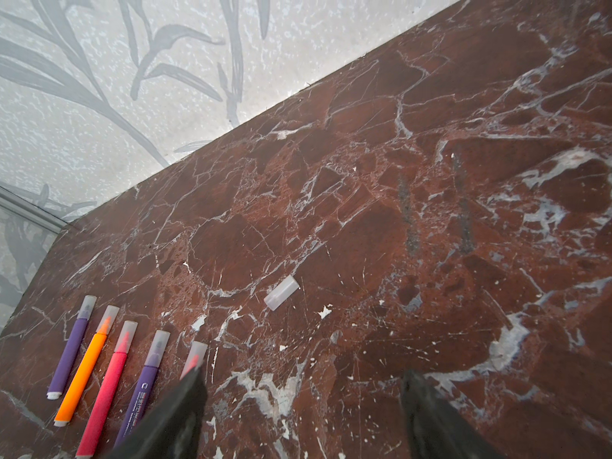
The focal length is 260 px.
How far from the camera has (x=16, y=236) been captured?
624 mm

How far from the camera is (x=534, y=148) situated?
0.772ft

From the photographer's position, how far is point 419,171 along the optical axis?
0.275 meters

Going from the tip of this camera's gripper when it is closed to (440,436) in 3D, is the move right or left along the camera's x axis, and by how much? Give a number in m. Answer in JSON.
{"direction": "right", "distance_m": 0.037}

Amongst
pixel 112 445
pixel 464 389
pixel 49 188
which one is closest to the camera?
pixel 464 389

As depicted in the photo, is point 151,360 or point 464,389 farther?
point 151,360

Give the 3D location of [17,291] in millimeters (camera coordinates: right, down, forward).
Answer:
(-689, 137, 595)

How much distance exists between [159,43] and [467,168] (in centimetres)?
51.3

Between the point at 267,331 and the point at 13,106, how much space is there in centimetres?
65.7

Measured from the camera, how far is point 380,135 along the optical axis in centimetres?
32.8

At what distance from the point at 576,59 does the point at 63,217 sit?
3.402 ft

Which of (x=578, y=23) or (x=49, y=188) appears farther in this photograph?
(x=49, y=188)

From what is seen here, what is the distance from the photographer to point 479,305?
0.192 metres

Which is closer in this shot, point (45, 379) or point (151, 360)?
point (151, 360)

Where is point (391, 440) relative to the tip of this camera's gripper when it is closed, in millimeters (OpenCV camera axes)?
(59, 81, 79)

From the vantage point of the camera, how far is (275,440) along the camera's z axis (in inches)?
7.96

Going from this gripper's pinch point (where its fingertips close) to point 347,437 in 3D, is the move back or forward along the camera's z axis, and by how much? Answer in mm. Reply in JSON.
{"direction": "forward", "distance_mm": 90}

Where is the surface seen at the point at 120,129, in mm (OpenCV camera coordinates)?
(-396, -198, 539)

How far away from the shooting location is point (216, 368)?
0.258 m

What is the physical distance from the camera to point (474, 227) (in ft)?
0.730

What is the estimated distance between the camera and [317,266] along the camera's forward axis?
269 millimetres

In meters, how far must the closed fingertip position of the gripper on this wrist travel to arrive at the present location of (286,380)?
0.147

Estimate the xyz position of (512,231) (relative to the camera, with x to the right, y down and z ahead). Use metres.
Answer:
(0.163, 0.002, 0.208)

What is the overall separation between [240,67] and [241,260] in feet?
1.169

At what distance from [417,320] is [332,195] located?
159 mm

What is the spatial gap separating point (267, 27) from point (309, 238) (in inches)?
14.53

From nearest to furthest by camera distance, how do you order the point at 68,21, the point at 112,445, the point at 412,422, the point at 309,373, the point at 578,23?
the point at 412,422 < the point at 309,373 < the point at 112,445 < the point at 578,23 < the point at 68,21
